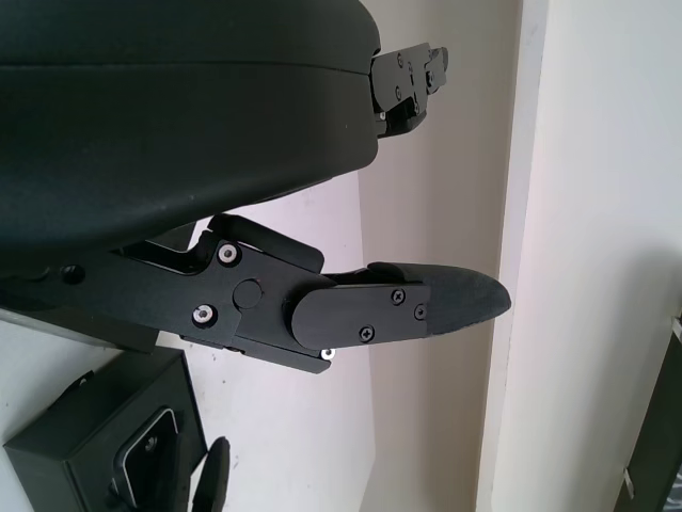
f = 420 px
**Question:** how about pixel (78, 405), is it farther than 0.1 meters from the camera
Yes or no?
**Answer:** Yes.

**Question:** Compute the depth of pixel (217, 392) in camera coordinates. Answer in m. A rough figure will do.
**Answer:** 0.34 meters.

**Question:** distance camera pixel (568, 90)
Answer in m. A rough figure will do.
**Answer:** 0.46 meters.

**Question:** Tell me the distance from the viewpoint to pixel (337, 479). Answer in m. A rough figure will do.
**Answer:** 0.66 meters.

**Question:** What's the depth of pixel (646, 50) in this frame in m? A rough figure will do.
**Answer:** 0.43 meters.

